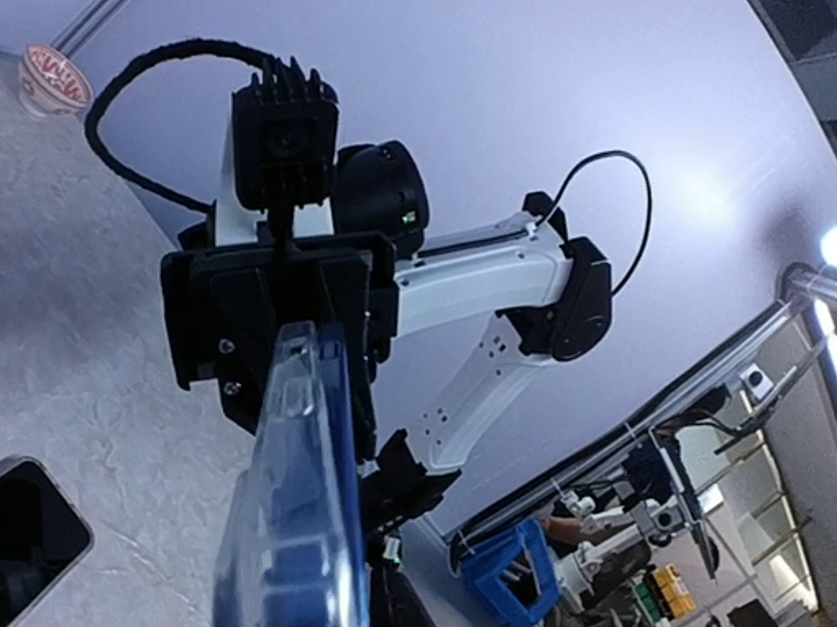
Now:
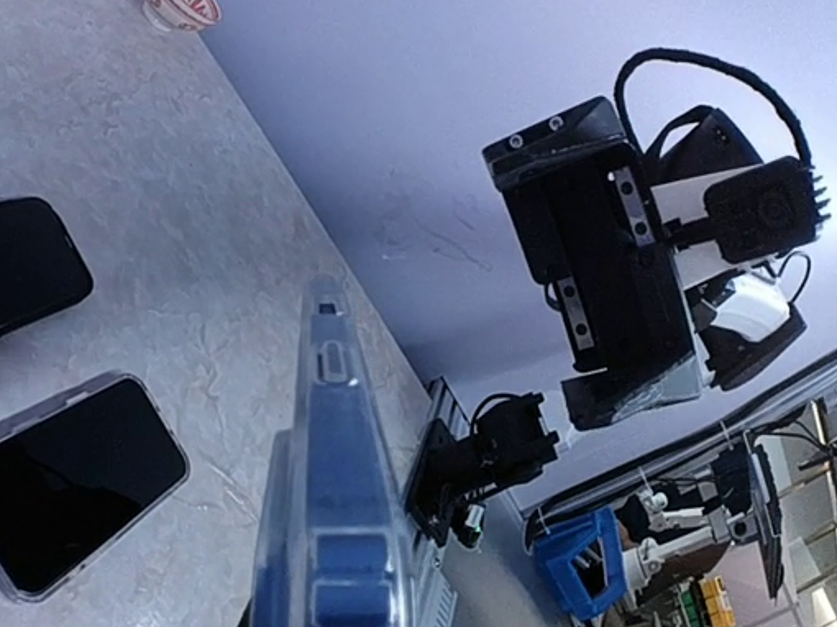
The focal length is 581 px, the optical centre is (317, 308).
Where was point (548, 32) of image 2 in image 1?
[408, 76]
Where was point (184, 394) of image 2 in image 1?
[83, 469]
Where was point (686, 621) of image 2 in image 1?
[645, 612]
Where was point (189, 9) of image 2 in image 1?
[62, 94]
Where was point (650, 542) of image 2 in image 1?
[586, 545]
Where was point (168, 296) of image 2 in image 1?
[58, 379]
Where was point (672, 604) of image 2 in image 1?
[629, 598]
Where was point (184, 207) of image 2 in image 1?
[68, 291]
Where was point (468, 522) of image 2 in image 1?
[385, 555]
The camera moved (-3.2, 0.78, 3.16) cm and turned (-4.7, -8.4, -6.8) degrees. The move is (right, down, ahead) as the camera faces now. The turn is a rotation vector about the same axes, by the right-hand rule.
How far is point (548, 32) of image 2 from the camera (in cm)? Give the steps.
Match in image 1: (408, 76)
Lens distortion: too large to triangulate
Depth ~ 66.1 cm
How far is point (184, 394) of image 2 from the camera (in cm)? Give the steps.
Match in image 1: (83, 469)
Lens distortion: too large to triangulate
Depth ~ 38.8 cm
